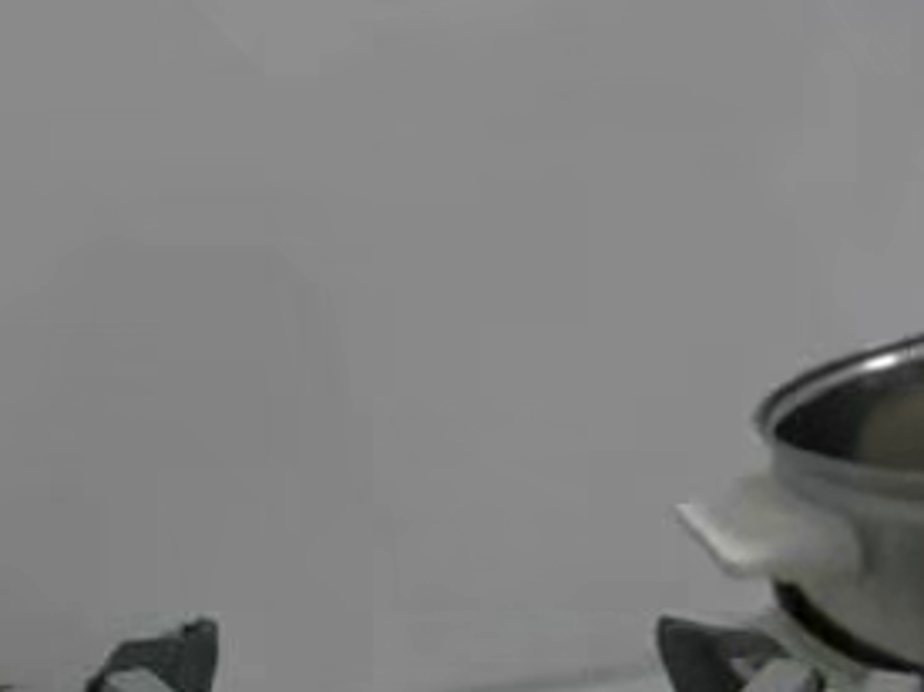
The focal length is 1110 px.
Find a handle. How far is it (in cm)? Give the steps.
Pixel: (764, 535)
Edge pixels: (683, 527), (848, 527)
Apparent size = 848 - 683 = 165 px
Real size ≈ 6.0 cm
Depth = focal length * real size / apparent size = 1110 * 6.0 / 165 = 40.4 cm
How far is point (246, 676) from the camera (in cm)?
73.5
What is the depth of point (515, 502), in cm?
72.5
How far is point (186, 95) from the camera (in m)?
0.664
